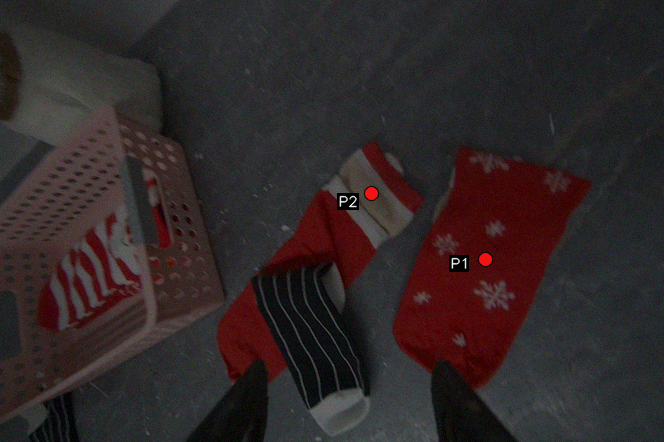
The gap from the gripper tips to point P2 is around 15.5 cm.
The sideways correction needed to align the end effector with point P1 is 8.8 cm to the right.
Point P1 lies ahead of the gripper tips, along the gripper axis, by 9.3 cm.
